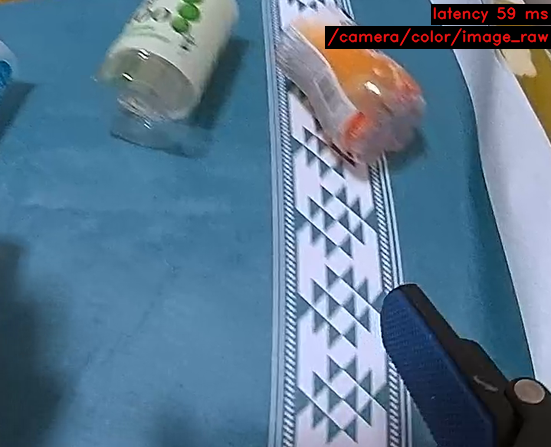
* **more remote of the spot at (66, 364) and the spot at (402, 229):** The spot at (402, 229).
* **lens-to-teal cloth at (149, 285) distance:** 24.7 centimetres.
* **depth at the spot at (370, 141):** 25.5 centimetres.
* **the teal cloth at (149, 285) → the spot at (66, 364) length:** 6.3 centimetres.
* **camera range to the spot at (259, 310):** 24.4 centimetres.
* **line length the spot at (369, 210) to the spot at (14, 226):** 21.4 centimetres.
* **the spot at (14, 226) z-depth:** 25.7 centimetres.
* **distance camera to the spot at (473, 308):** 24.2 centimetres.
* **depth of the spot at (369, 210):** 27.1 centimetres.
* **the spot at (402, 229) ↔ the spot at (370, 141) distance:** 5.4 centimetres.
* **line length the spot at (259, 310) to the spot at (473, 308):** 11.8 centimetres.
